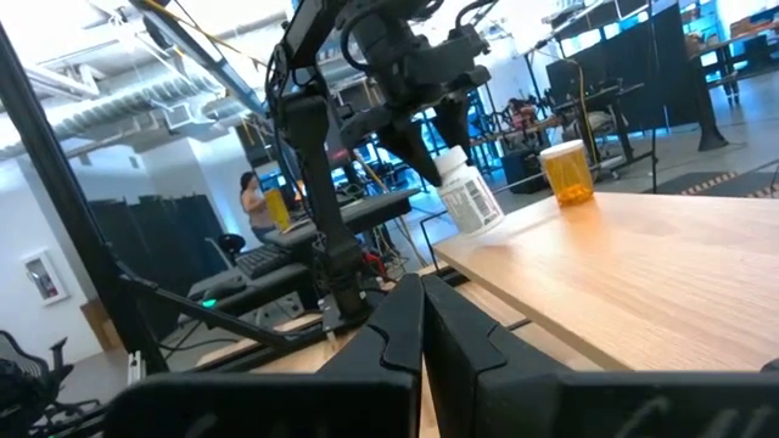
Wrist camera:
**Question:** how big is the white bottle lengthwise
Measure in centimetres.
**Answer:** 9.1cm

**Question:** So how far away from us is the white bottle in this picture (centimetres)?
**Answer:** 42.1cm

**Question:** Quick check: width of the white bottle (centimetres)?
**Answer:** 4.9cm

